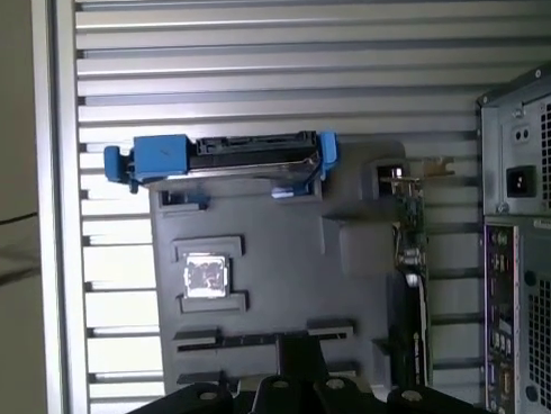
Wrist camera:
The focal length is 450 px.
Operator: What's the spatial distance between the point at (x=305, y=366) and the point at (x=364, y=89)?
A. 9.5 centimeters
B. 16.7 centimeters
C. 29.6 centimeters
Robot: C
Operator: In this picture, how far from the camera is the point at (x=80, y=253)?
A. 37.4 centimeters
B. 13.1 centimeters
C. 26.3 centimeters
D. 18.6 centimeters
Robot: A
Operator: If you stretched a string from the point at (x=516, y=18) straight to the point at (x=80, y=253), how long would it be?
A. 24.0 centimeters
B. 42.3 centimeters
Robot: B
